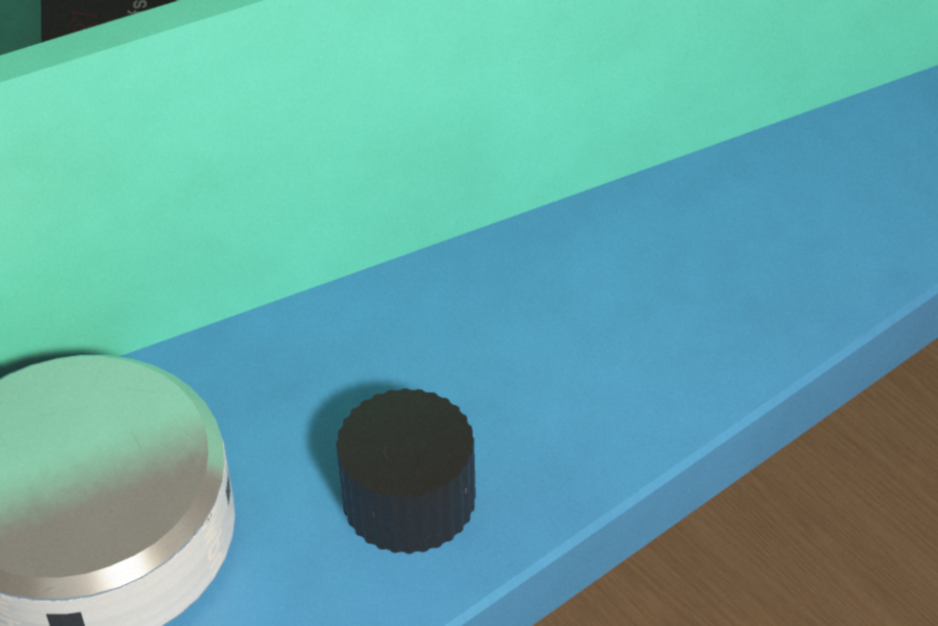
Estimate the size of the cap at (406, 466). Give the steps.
Actual span ~ 4.7 cm
Edges: (400, 389), (414, 551)
Apparent span = sqrt((414 - 400)**2 + (551 - 389)**2) = 163 px
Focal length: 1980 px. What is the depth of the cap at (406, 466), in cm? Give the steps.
Distance from the camera = focal length * actual span / apparent span = 1980 * 4.7 / 163 = 57.1 cm
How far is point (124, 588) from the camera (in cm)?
53.0
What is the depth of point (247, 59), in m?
0.561
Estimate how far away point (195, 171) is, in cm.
58.2
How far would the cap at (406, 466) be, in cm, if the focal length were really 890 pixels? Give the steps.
Distance from the camera = focal length * actual span / apparent span = 890 * 4.7 / 163 = 25.7 cm
